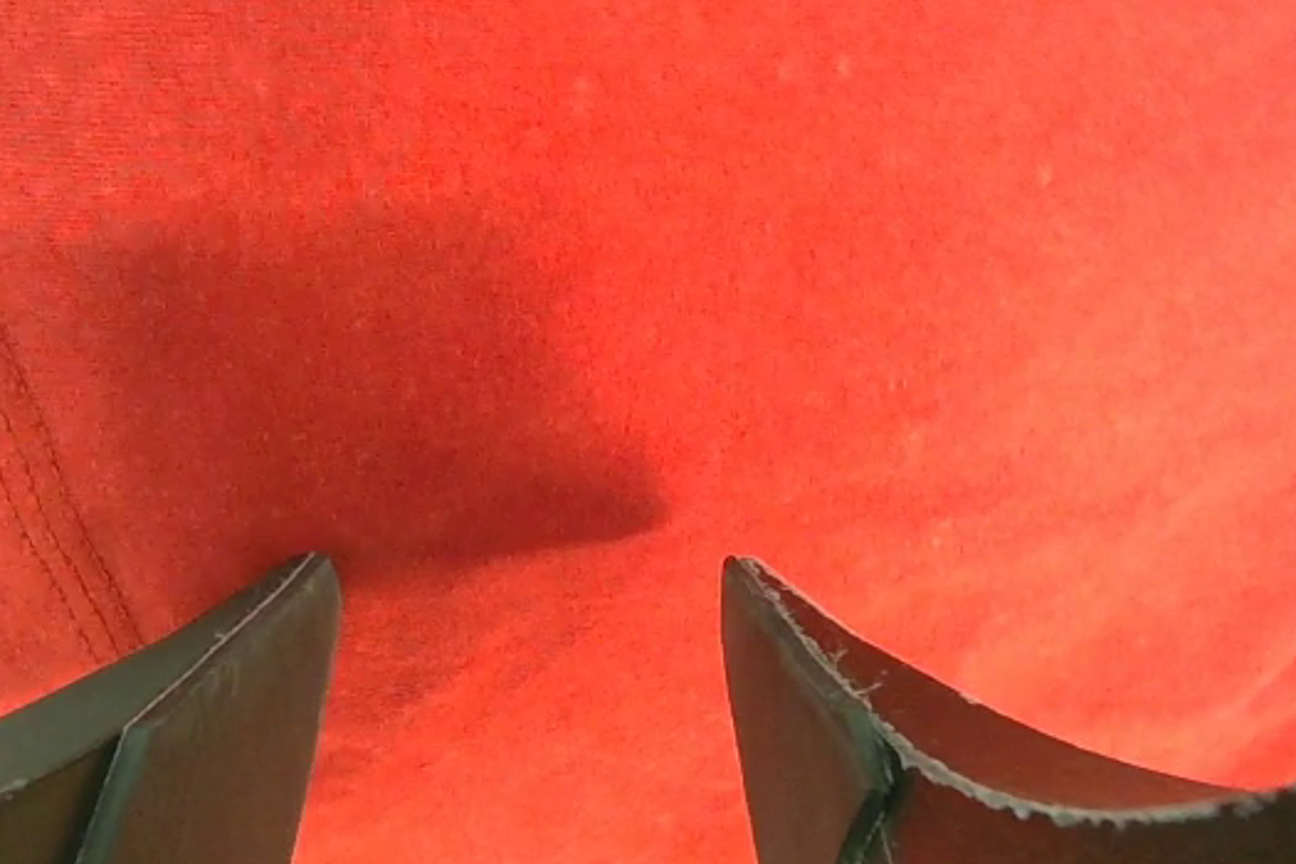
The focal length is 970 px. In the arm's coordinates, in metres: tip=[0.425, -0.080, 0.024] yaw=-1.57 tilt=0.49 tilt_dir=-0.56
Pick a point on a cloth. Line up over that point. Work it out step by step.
Cloth: at (531, 216)
Going straight down, the gripper lands at: (512, 543)
Gap right in the image ≈ 0.004 m
Gap up in the image ≈ 0.053 m
Image right, in the arm's axes = (cos(yaw), sin(yaw)) = (cos(-1.57), sin(-1.57)) = (0.001, -1.000)
Image up, in the arm's axes = (-sin(yaw), cos(yaw)) = (1.000, 0.001)
Move = gap right · image right + gap up · image up = 0.004 · (0.001, -1.000) + 0.053 · (1.000, 0.001) = (0.053, -0.004) m
Target = tip + move = (0.425, -0.080) + (0.053, -0.004) = (0.478, -0.084) m
Distance to move = √(0.053² + (-0.004)²) = 0.053 m
Already lined up (within 0.02 m)? 0.053 ≥ 0.02, so no
